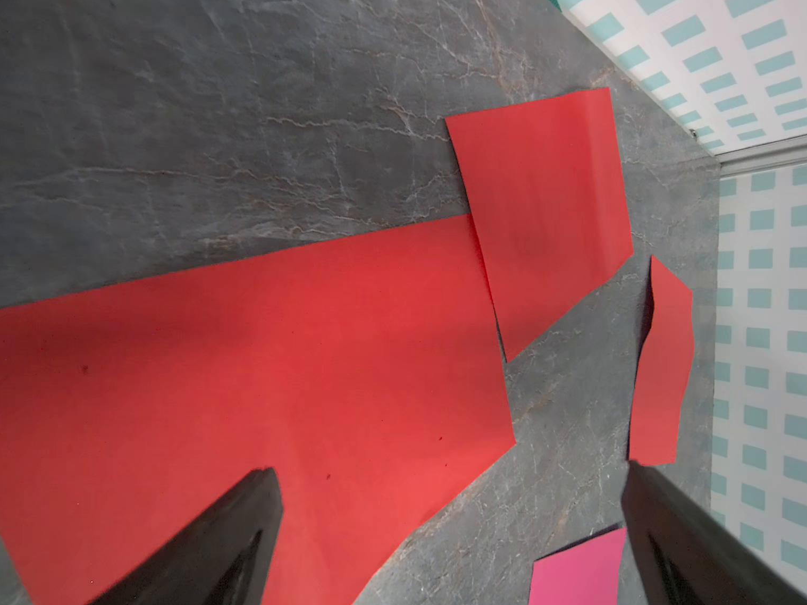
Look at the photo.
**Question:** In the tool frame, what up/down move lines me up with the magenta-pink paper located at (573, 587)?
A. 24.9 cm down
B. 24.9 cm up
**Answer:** A

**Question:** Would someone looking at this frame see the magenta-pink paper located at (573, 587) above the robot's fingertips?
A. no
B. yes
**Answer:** A

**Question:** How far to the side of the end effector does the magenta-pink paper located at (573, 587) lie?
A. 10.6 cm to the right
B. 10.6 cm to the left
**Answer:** A

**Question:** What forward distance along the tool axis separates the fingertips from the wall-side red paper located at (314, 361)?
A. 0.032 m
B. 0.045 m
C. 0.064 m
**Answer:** C

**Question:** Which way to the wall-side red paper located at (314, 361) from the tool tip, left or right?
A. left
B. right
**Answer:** A

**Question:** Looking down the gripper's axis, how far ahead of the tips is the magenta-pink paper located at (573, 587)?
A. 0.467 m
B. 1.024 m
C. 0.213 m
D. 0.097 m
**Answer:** D

